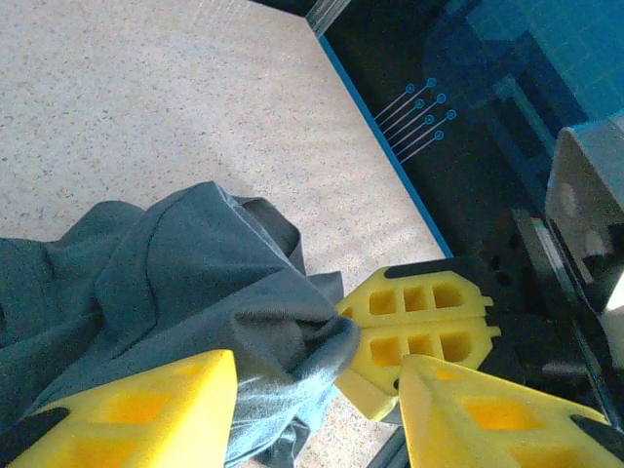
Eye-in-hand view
Given the point at (x=621, y=151) and the point at (x=569, y=336), return the one closer to the camera. Return JSON.
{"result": "point at (x=621, y=151)"}

What is the direct line distance between the point at (x=621, y=151) and the point at (x=605, y=96)? Use inches. Return JSON.
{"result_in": 24.2}

Does the point at (x=470, y=393) lie beyond 3.7in of the camera? Return JSON.
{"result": false}

